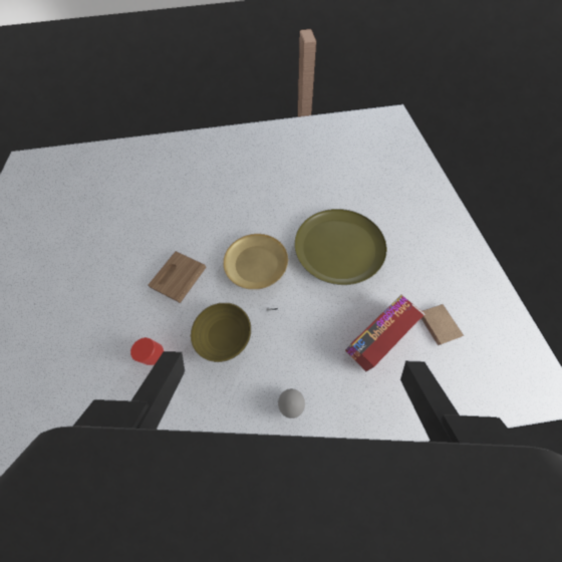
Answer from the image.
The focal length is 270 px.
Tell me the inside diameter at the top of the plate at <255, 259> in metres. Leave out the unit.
0.130

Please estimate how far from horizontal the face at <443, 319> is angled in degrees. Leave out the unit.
0

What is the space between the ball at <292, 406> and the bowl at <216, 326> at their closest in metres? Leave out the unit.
0.093

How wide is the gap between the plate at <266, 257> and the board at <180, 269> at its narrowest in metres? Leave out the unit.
0.039

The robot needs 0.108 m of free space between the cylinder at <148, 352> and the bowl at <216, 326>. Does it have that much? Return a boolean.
false

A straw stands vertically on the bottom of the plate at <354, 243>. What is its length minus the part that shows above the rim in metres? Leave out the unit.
0.014

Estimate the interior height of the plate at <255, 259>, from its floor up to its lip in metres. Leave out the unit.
0.015

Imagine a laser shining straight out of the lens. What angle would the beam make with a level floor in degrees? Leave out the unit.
63

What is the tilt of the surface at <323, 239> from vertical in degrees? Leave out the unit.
90

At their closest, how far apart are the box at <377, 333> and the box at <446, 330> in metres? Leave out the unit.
0.018

